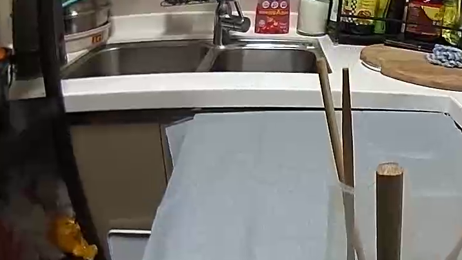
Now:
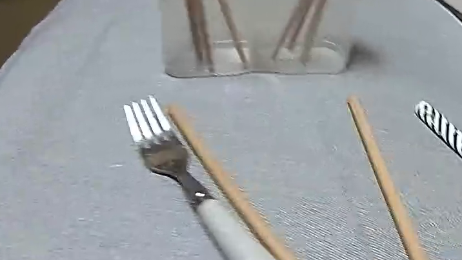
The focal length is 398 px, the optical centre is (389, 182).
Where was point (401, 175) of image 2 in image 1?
out of view
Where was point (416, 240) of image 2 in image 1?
out of view
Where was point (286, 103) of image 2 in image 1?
out of view
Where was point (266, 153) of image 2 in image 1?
out of view
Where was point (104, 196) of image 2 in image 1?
out of view
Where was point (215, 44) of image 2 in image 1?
out of view
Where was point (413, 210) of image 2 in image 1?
out of view
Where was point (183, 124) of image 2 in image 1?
out of view
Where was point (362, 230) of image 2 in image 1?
out of view
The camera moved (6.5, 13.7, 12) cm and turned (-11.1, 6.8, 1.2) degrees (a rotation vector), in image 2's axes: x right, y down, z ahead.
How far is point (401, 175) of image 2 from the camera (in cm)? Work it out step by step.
Same point in image 1: out of view, so can't triangulate
Depth by eye ≈ 21.7 cm
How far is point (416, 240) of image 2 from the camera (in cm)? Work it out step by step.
Same point in image 1: out of view, so can't triangulate
Depth by eye ≈ 18.2 cm
